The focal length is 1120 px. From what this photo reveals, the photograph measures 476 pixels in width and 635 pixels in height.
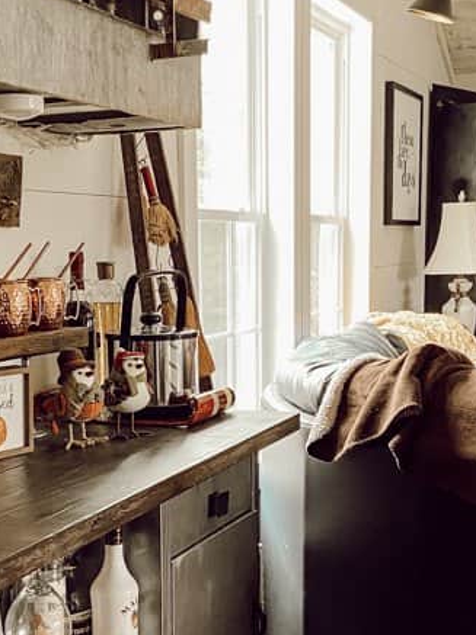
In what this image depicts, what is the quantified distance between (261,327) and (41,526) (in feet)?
7.96

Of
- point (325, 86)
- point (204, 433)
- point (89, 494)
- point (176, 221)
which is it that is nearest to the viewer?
point (89, 494)

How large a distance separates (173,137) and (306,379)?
73 centimetres

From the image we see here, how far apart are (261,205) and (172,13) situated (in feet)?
5.64

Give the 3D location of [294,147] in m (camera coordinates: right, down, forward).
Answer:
(0.19, -0.57, 3.90)

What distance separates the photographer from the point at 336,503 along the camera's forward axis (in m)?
2.75

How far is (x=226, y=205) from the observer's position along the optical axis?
3693 mm

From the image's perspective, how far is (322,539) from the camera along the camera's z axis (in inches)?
110

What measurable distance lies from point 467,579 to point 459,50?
14.3ft

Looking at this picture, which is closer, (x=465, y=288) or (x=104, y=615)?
(x=104, y=615)

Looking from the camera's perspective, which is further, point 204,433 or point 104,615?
point 204,433

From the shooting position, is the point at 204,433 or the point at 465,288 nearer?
the point at 204,433

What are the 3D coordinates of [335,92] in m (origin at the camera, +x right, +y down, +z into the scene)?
(0.40, -0.92, 4.75)

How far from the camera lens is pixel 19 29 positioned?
5.77 feet

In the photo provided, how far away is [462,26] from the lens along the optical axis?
614 centimetres

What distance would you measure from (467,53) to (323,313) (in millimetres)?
2288

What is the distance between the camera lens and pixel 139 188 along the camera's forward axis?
8.96 feet

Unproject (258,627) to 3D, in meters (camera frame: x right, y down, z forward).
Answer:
(0.04, 0.67, 2.38)

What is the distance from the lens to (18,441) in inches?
81.5

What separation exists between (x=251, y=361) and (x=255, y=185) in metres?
0.60

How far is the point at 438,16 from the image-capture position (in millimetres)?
4566

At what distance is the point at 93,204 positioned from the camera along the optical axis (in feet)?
8.76

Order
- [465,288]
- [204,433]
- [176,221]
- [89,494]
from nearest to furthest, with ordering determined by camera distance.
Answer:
1. [89,494]
2. [204,433]
3. [176,221]
4. [465,288]
